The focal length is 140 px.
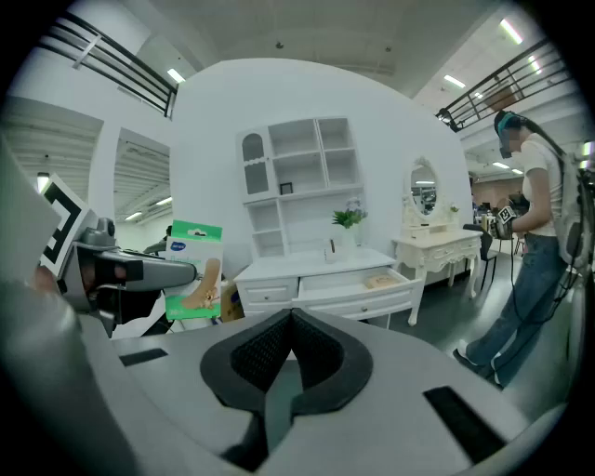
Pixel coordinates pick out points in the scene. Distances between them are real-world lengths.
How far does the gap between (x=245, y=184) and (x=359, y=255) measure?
3.444 feet

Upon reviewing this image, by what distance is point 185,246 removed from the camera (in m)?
0.15

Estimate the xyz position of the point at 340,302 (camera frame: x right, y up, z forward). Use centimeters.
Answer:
(19.2, -27.1, 54.8)

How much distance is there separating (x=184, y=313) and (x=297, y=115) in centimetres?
175.1

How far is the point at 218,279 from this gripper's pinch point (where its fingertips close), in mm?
115

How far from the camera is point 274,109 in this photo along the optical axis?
119.9cm

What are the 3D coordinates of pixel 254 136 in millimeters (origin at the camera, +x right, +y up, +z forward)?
(-354, 885, 1032)

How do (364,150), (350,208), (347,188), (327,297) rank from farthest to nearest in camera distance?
(364,150) > (347,188) > (350,208) > (327,297)

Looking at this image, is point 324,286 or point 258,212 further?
point 258,212

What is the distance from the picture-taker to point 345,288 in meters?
0.78

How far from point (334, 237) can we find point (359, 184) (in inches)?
21.51

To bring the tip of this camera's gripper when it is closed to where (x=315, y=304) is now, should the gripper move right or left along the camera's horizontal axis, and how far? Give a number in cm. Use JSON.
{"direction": "right", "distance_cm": 9.2}

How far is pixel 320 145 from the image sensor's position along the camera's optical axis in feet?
3.33

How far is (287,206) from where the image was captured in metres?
1.34

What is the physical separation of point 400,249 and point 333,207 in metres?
0.80

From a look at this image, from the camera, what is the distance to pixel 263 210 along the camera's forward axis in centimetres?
134.3

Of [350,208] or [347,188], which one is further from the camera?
[347,188]

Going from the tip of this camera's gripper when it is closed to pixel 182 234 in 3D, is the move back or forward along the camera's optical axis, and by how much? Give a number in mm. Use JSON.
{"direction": "forward", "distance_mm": 41}

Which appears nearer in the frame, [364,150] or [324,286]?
[324,286]

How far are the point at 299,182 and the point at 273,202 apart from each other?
34.2 centimetres

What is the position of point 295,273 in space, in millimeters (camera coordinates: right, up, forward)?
(-1, -206, 802)

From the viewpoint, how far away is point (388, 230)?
131.5 centimetres

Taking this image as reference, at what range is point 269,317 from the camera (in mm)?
94

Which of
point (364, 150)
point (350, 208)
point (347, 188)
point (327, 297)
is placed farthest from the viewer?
point (364, 150)

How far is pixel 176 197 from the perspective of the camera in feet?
4.71

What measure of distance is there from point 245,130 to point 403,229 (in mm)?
1809

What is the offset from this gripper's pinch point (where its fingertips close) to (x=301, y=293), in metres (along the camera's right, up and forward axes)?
(0.040, -0.233, 0.595)
